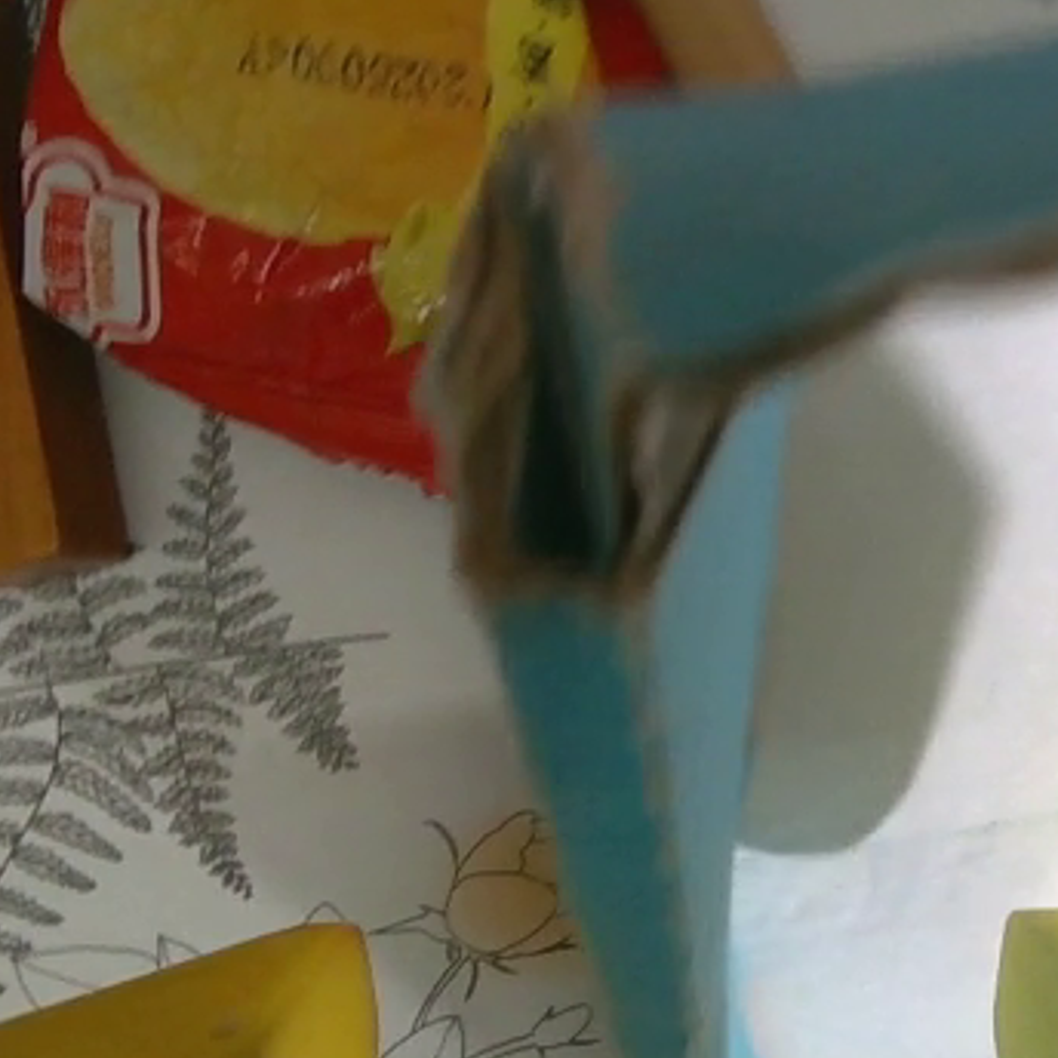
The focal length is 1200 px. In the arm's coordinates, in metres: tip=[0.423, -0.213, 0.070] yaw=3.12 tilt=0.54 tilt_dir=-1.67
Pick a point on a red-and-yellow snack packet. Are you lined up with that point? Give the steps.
Red-and-yellow snack packet: pixel (256, 78)
Going straight down, the gripper lands at: (665, 861)
Error right in the image: about -0.042 m
Error up in the image: about 0.084 m
Image right, in the arm's axes = (cos(yaw), sin(yaw)) = (cos(3.12), sin(3.12)) = (-1.000, 0.022)
Image up, in the arm's axes = (-sin(yaw), cos(yaw)) = (-0.022, -1.000)
Move = error right * image right + error up * image up = -0.042 * (-1.000, 0.022) + 0.084 * (-0.022, -1.000) = (0.040, -0.085) m
Goal = tip + move = (0.423, -0.213) + (0.040, -0.085) = (0.463, -0.298) m
Length of the move = sqrt(0.040^2 + (-0.085)^2) = 0.094 m
Lined up (within 0.02 m)? 0.094 >= 0.02, so no
